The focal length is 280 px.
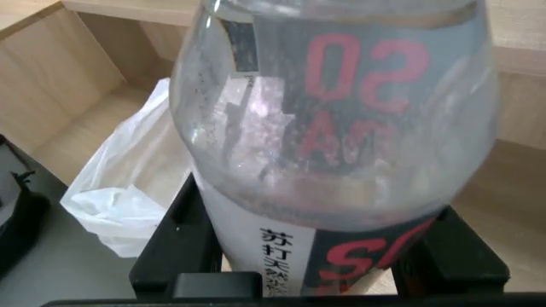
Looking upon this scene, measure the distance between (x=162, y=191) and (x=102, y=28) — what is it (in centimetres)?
52.5

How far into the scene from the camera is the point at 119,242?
1.524ft

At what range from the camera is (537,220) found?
395mm

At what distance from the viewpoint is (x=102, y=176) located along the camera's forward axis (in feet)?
1.749

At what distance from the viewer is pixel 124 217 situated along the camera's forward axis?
1.425 feet

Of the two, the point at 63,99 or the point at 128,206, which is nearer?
the point at 128,206

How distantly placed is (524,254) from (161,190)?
23.79 inches

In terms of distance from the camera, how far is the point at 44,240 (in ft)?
4.402

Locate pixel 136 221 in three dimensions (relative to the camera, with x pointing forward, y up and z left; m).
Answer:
(0.428, -0.107, 0.211)

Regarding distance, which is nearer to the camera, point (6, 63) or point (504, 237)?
point (504, 237)

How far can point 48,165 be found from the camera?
0.654 metres

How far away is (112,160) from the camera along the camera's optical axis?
54.5 centimetres

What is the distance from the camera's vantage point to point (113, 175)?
547 millimetres

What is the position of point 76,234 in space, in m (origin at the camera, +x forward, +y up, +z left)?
(1.326, -0.396, 0.945)

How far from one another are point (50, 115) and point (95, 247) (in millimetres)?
761

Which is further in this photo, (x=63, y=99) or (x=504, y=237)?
(x=63, y=99)

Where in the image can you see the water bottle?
[341,136]

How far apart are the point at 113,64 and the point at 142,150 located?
1.303ft
